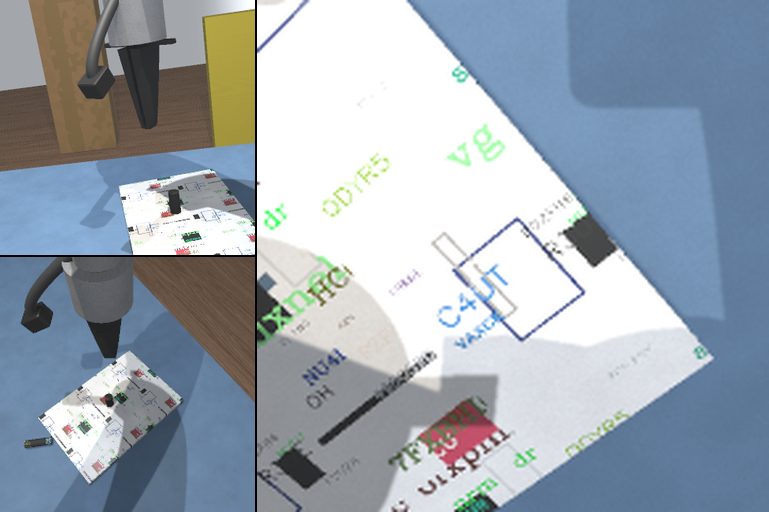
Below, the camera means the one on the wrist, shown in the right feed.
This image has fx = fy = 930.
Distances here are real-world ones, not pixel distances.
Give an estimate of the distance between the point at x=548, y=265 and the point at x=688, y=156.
about 1.6 inches

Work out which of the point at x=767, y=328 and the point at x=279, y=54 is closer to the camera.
the point at x=279, y=54

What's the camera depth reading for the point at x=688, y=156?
about 9.1 inches

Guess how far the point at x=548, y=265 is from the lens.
about 8.7 inches

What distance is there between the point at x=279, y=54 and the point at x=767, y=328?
about 5.5 inches

